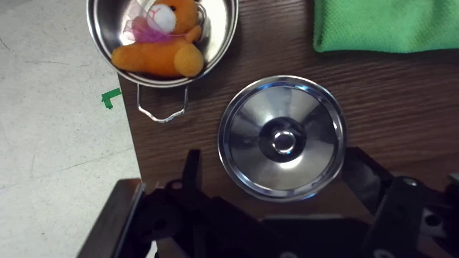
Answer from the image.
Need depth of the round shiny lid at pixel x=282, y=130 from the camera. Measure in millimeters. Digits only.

205

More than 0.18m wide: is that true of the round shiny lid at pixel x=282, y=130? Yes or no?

No

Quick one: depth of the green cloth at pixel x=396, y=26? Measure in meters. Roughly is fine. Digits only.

0.17

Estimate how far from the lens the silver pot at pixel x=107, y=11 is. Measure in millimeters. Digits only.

187

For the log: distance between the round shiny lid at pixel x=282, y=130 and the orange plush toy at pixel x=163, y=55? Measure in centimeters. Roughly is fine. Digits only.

10

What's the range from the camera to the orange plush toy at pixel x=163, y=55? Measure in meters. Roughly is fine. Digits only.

0.17

